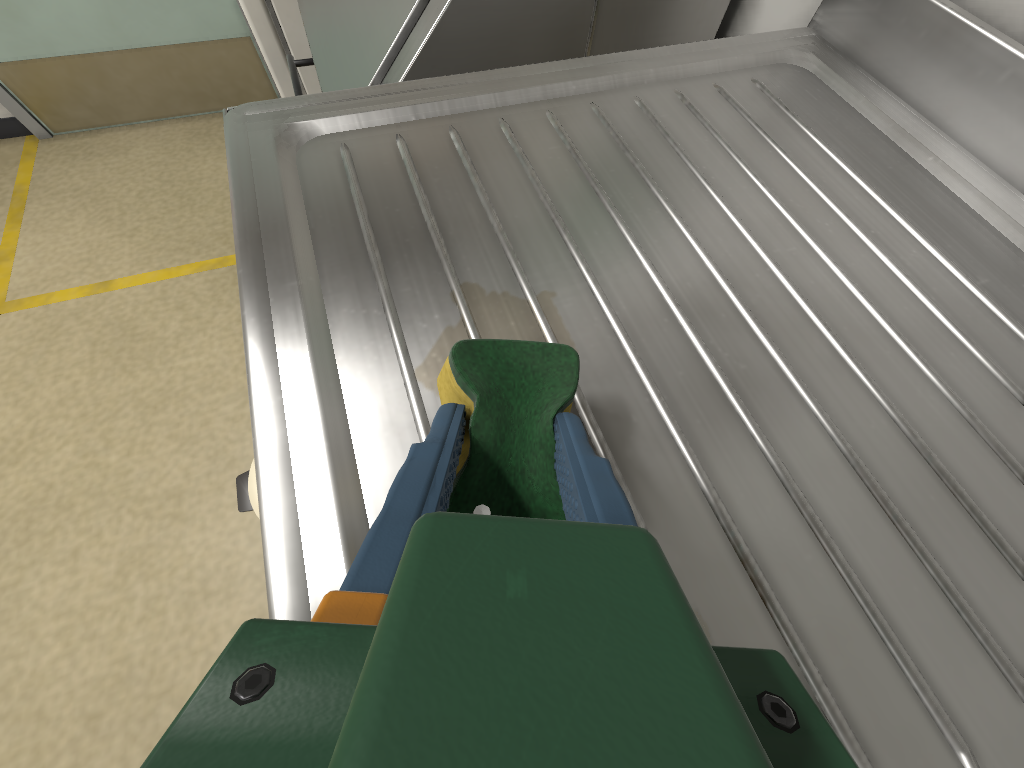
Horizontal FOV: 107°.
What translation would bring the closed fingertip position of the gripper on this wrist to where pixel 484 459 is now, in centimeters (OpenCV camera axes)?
(-0.9, 1.1, -2.0)

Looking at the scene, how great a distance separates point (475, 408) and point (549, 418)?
31mm

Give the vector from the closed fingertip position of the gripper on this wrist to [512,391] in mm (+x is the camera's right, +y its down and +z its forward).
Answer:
(2, -15, -2)

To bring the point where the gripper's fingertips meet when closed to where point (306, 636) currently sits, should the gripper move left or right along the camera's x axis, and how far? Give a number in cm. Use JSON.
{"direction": "left", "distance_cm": 2.7}

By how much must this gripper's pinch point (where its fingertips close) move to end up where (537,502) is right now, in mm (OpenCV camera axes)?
(11, 28, -20)

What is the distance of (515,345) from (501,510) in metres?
0.07

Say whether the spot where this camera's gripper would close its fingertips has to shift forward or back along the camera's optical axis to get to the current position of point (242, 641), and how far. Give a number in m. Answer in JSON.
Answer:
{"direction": "back", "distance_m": 0.116}

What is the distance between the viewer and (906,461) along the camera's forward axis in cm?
21.9

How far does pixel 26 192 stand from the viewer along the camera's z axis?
1.44 m

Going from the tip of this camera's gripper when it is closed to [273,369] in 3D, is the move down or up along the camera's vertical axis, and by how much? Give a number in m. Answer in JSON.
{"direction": "up", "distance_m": 0.026}

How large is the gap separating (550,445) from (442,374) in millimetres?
60

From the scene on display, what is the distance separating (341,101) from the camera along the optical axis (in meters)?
0.32

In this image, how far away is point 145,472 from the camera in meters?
1.04

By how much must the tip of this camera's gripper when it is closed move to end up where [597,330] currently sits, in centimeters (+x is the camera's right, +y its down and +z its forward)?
(5.7, -5.3, 7.8)

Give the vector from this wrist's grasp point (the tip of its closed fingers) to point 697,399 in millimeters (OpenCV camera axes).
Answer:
(113, -9, 61)

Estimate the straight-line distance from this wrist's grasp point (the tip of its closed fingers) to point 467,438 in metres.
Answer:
0.02

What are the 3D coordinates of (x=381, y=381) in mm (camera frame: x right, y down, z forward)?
(-76, -1, 222)

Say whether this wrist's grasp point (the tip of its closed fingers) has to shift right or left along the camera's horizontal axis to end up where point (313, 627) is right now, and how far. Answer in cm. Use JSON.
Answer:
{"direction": "left", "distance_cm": 2.7}

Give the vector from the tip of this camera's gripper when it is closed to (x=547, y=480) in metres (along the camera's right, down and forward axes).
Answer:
(0.015, 0.020, -0.017)

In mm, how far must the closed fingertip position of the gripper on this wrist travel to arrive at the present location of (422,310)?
115
